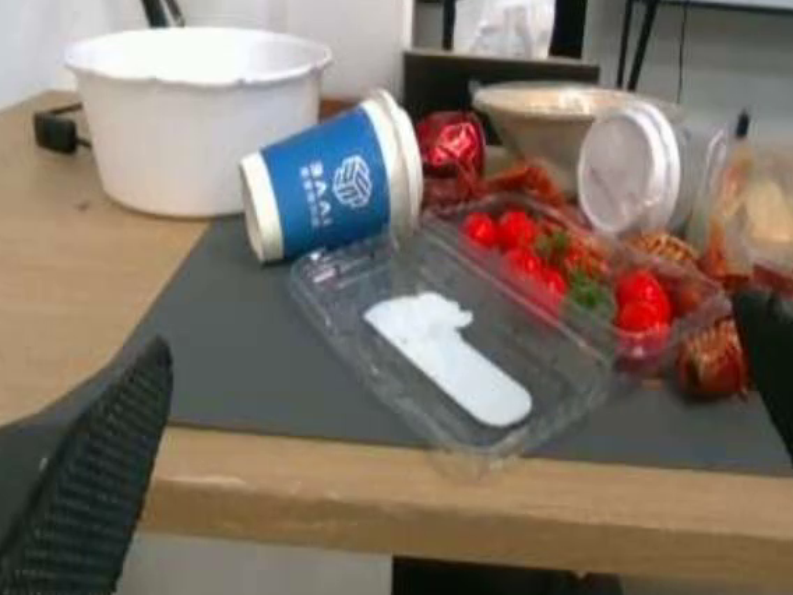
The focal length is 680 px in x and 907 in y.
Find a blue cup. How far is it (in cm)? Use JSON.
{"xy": [342, 182], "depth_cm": 45.6}
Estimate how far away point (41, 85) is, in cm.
88.4
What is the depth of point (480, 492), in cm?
28.9
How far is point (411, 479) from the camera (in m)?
0.293
